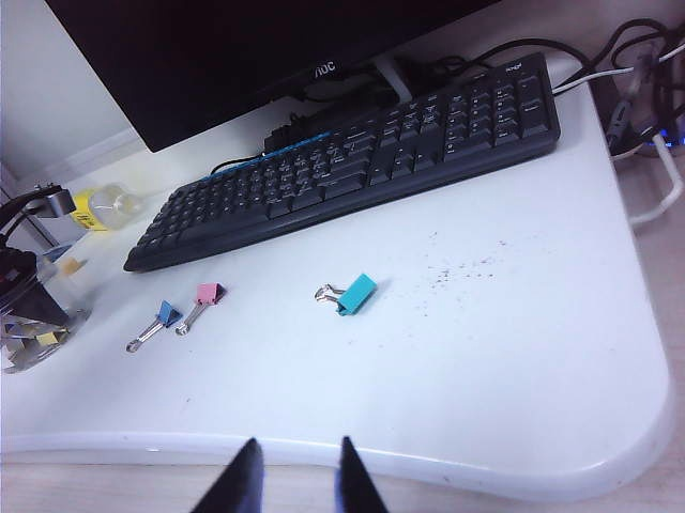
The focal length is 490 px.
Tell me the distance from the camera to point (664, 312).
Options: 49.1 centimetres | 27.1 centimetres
27.1 centimetres
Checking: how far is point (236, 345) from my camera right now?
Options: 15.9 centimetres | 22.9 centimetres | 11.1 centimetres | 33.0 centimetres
33.0 centimetres
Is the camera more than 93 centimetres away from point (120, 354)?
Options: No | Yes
No
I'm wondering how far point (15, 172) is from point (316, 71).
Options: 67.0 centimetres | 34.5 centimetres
67.0 centimetres
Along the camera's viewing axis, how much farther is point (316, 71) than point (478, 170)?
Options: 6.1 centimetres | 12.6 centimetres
12.6 centimetres
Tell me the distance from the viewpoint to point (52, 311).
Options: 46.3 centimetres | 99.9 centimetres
46.3 centimetres
